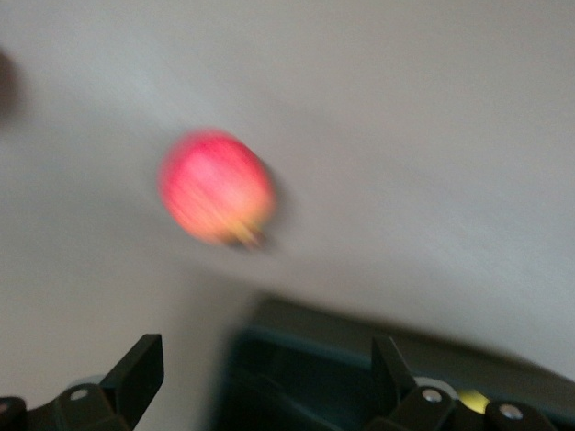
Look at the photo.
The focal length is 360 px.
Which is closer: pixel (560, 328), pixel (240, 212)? pixel (240, 212)
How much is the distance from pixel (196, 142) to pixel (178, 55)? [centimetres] 10.6 centimetres
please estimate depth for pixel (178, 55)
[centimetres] 29.2 centimetres
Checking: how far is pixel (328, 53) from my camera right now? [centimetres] 28.9 centimetres
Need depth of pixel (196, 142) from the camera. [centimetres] 23.3 centimetres
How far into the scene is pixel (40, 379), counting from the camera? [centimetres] 31.4 centimetres
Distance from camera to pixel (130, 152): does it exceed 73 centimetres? no
